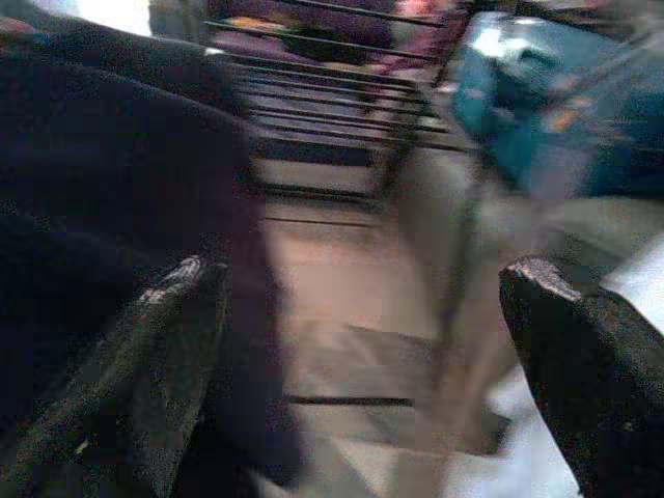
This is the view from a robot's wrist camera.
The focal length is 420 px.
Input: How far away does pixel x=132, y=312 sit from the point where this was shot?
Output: 6.9 cm
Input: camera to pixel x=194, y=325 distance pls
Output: 8.1 cm
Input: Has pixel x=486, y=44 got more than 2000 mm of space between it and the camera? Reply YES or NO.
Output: NO
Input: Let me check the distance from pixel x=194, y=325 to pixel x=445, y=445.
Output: 89.8 cm
